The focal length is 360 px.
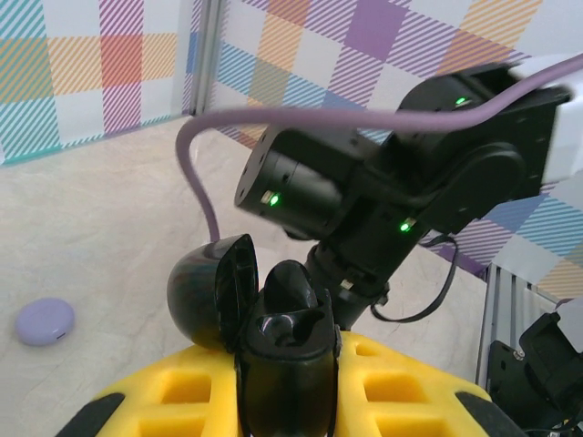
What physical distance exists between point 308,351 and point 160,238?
468mm

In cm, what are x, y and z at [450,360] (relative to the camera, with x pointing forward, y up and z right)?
(47.6, -18.8, 22.0)

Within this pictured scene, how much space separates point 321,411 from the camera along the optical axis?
0.070 meters

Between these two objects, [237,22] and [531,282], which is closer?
[531,282]

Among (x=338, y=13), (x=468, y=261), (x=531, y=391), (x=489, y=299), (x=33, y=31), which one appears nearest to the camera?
(x=531, y=391)

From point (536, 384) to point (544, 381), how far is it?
0.124ft

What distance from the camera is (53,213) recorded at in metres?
0.481

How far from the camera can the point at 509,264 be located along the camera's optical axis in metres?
0.680

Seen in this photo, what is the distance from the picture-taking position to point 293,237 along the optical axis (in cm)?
24.3

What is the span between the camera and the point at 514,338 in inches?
21.48

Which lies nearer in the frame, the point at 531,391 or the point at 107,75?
the point at 531,391

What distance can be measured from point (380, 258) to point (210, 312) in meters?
0.181

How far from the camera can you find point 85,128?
64.4 cm

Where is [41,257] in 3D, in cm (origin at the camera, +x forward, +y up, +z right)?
(42.3, -4.5, -29.3)

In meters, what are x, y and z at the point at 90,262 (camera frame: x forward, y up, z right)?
(0.437, -0.053, -0.241)

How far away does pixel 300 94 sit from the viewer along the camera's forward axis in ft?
2.469

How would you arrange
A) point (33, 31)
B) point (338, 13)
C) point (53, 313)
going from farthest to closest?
point (338, 13) > point (33, 31) > point (53, 313)

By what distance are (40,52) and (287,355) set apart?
25.15 inches

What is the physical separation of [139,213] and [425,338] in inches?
17.61

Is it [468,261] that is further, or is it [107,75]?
[468,261]

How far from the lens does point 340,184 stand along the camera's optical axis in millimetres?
211

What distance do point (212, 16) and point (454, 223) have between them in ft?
2.406

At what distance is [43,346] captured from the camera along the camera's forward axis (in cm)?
34.6
